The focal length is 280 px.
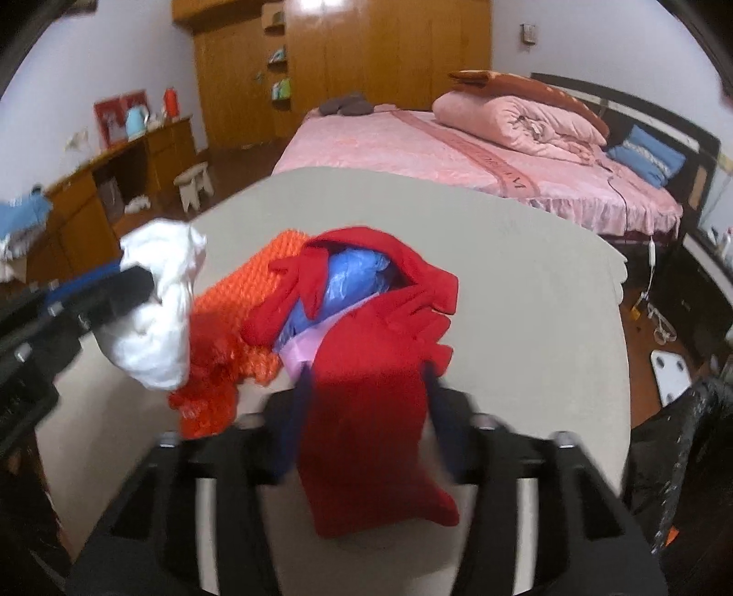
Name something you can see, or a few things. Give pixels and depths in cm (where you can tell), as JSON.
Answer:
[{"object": "black bag", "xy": [687, 436]}, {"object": "red cloth", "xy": [367, 413], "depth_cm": 11.1}, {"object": "blue plastic bag", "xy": [348, 275], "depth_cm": 16.5}]

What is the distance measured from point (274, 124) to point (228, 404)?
3.522 meters

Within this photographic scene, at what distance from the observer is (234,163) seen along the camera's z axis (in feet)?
8.285

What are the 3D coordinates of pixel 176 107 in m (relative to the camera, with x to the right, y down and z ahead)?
(-1.580, -1.602, 1.493)

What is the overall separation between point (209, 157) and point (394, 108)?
2.685m

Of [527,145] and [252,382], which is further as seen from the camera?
[527,145]

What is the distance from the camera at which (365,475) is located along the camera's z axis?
0.099 m

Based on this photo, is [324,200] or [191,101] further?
[191,101]

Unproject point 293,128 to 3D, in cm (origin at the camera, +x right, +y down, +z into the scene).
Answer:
(-84.3, -197.7, 270.9)

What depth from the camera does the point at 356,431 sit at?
0.352 feet

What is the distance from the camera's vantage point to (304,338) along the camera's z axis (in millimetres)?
159

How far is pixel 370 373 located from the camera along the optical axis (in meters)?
0.122

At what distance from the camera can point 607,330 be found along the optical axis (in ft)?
0.624

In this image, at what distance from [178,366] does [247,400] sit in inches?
2.98

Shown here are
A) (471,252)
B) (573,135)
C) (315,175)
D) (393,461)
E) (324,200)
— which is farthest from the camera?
(573,135)

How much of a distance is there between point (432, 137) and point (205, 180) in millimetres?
1686

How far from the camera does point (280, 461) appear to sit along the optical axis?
0.070m

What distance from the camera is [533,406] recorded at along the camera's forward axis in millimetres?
151
